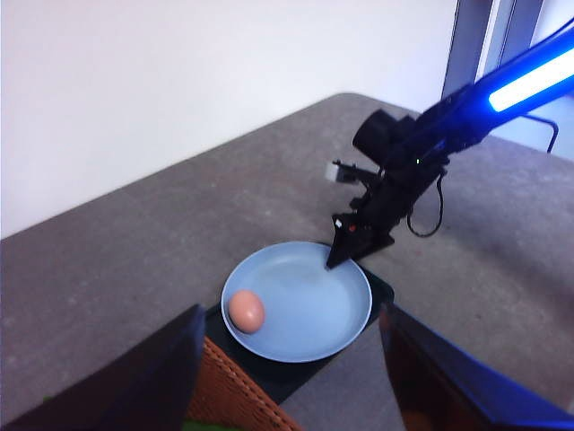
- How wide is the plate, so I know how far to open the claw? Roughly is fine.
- approx. 20 cm
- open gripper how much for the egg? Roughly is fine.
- approx. 5 cm
